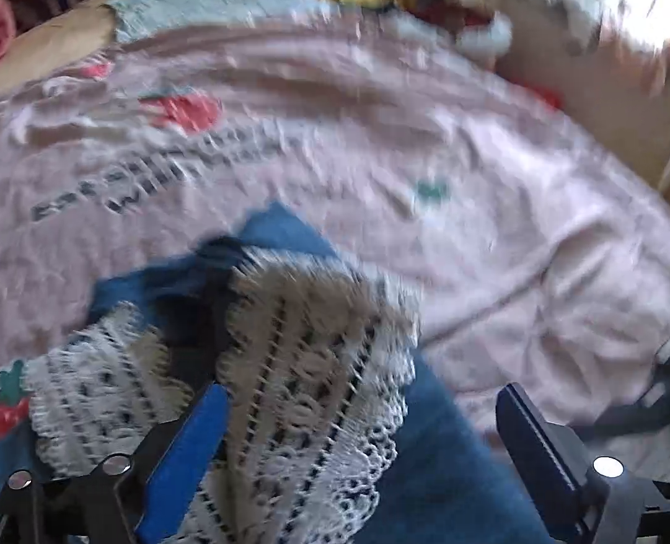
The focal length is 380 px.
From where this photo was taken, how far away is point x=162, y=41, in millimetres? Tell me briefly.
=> The estimated depth of point x=162, y=41 from the camera is 474 millimetres.
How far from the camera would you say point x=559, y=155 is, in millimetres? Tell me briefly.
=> Point x=559, y=155 appears at a camera distance of 389 millimetres.
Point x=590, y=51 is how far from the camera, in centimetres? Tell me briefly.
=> Relative to the camera, point x=590, y=51 sits at a depth of 113.2 centimetres.
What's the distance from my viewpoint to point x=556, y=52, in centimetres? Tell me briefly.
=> Point x=556, y=52 appears at a camera distance of 126.3 centimetres.
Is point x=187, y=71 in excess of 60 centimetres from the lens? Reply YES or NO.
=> NO
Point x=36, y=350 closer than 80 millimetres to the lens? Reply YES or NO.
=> NO
